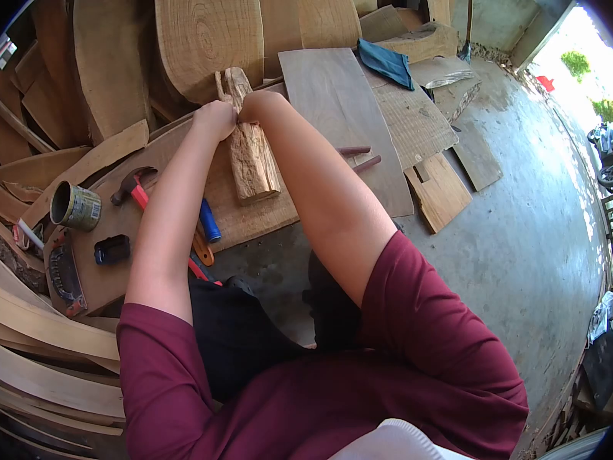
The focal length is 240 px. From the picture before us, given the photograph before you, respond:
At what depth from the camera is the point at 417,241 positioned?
2.512 feet

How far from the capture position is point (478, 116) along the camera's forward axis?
0.922 metres

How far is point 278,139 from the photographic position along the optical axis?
0.903 feet

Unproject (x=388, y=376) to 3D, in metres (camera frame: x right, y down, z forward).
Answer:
(0.084, 0.146, 0.192)

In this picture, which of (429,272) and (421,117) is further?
(421,117)

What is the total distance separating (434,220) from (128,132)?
3.235 feet

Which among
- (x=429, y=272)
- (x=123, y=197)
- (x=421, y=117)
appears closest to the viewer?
(x=429, y=272)

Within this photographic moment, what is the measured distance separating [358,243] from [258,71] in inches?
21.68

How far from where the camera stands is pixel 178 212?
0.245 m

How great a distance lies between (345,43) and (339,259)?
0.744 metres

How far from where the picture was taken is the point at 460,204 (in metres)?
0.776

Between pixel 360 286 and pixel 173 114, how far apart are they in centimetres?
63.5

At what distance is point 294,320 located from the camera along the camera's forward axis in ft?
2.343

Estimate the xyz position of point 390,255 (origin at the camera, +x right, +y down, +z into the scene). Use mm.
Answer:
(71, 21, 189)

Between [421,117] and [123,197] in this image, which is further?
[421,117]

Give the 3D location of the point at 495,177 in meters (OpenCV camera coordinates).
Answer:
(0.903, -0.259, 0.837)

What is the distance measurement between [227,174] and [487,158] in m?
1.128

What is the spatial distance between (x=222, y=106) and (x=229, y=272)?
0.506 metres

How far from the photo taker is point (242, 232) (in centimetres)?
42.8

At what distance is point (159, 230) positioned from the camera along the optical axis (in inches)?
8.68

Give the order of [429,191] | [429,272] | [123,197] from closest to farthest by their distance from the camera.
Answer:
1. [429,272]
2. [123,197]
3. [429,191]

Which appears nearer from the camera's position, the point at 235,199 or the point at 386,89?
the point at 235,199

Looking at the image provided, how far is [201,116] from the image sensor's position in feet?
1.081
